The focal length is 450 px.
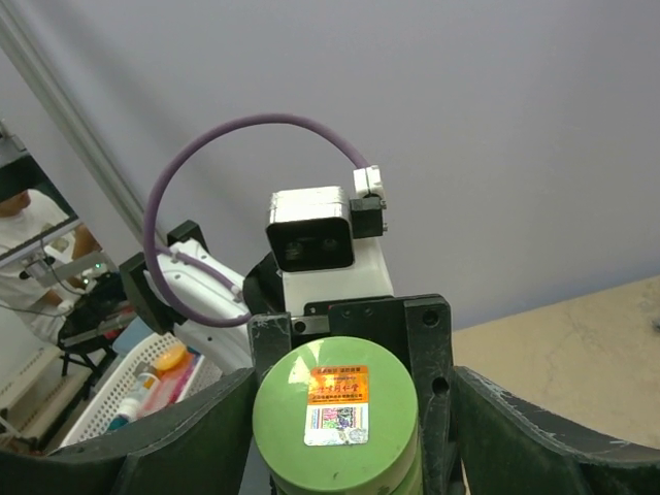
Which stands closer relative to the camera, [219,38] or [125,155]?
[219,38]

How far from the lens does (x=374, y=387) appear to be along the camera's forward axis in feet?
0.43

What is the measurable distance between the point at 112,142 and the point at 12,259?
54.6 cm

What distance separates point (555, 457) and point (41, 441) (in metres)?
2.81

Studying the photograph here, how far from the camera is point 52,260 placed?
114.4 cm

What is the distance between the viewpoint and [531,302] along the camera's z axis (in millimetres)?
746

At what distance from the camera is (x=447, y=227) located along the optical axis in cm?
70.2

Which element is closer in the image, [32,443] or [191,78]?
[191,78]

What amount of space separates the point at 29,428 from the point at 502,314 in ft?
8.06

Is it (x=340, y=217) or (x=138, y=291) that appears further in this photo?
(x=138, y=291)

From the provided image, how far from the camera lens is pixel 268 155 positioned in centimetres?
68.4

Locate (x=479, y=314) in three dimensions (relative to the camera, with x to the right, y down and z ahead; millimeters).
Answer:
(263, 117, 772)

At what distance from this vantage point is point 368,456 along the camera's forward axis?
11.6 centimetres

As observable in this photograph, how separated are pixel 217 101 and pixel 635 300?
0.69m

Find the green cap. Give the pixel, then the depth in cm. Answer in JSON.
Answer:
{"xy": [337, 413], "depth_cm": 12.6}

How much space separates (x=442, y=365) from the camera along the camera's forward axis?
0.678ft

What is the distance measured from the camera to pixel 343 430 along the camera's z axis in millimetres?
122

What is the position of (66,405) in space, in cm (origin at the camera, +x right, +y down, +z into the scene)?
(-141.0, 85.0, 246.2)
